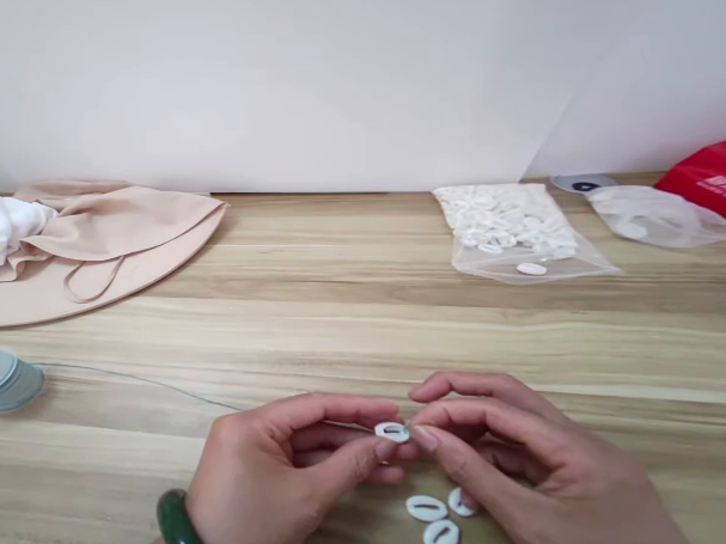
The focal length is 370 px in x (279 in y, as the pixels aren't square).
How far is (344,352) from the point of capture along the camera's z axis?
29.4 centimetres

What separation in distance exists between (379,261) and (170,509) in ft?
0.935

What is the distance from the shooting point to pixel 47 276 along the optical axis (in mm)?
305

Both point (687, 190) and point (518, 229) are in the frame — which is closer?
point (518, 229)

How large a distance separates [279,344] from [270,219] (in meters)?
0.197

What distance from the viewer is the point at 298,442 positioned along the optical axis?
8.23 inches

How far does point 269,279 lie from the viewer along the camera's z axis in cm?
34.2

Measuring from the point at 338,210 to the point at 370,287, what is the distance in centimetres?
14.3

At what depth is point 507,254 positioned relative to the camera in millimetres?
389

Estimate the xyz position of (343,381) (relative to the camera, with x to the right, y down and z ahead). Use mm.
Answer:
(-16, 100, 277)

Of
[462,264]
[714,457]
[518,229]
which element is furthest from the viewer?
[518,229]

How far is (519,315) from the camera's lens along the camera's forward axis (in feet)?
1.124

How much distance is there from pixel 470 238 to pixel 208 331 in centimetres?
26.4

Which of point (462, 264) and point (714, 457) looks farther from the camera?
point (462, 264)

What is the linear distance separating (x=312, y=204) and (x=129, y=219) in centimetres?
21.3

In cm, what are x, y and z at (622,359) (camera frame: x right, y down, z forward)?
(16.1, 7.5, 32.0)

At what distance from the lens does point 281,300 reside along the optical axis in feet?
1.062

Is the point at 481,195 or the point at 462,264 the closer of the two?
the point at 462,264

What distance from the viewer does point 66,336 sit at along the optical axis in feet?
0.879

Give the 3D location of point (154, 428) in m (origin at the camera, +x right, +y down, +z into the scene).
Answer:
(-0.137, 0.140, 0.229)

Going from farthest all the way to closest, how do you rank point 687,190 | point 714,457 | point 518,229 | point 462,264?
1. point 687,190
2. point 518,229
3. point 462,264
4. point 714,457

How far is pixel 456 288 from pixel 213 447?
25.1 cm

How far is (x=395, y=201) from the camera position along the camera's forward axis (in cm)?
45.6
